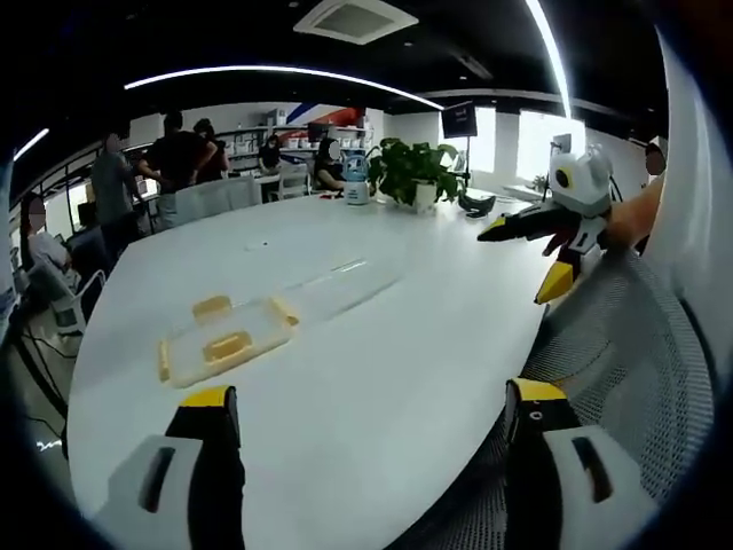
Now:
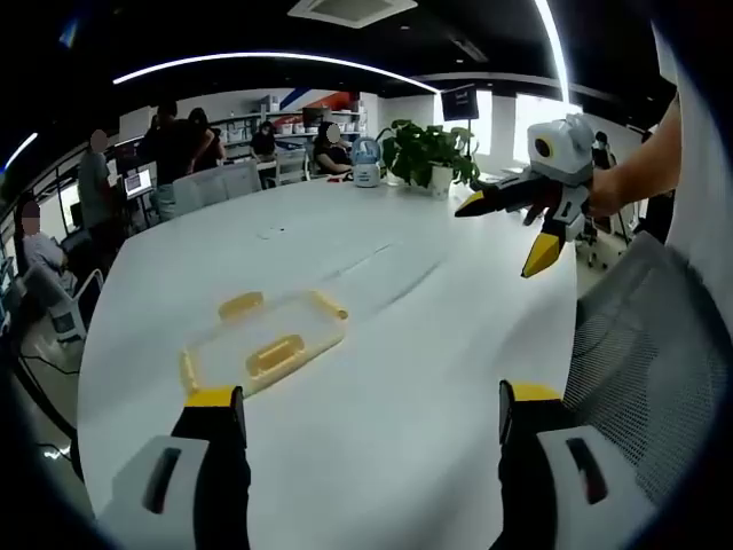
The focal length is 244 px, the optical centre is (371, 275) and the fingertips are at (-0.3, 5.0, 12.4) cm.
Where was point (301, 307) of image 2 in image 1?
[261, 312]
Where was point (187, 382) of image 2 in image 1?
[160, 364]
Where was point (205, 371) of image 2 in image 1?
[176, 358]
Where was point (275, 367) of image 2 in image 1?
[227, 357]
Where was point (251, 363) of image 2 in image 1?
[206, 351]
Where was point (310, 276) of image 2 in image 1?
[277, 286]
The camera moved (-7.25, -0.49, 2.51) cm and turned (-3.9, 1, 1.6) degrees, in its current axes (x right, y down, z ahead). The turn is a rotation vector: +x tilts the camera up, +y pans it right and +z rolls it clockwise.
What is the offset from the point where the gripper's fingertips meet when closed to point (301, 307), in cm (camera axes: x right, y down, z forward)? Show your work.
In image 1: (261, 312)
Lens distortion: too large to triangulate
Estimated depth ≈ 29.5 cm
Right of the camera ≈ -8.8 cm
Down from the camera ≈ 4.1 cm
Offset = (right, down, depth) − fingertips = (-8.8, 4.1, 29.5) − (-0.3, 5.0, 12.4) = (-8.5, -0.9, 17.1) cm
Between the fingers? no
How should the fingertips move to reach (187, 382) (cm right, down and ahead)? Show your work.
In image 1: (160, 364)
Lens distortion: too large to triangulate
Estimated depth ≈ 17.2 cm
Right of the camera ≈ -18.4 cm
Down from the camera ≈ 10.7 cm
Offset = (right, down, depth) − fingertips = (-18.4, 10.7, 17.2) − (-0.3, 5.0, 12.4) = (-18.1, 5.7, 4.8) cm
Between the fingers? no
